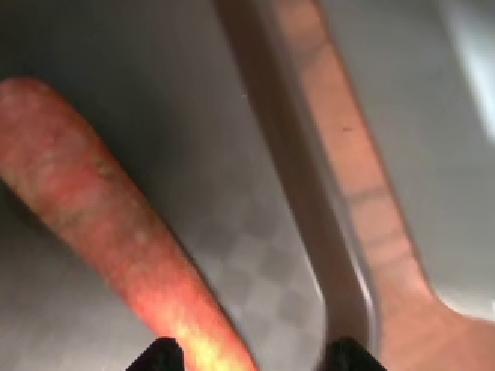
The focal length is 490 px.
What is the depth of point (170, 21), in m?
0.165
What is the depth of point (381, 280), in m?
0.190
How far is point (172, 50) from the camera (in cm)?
16.5
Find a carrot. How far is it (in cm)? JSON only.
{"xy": [51, 159], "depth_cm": 13.0}
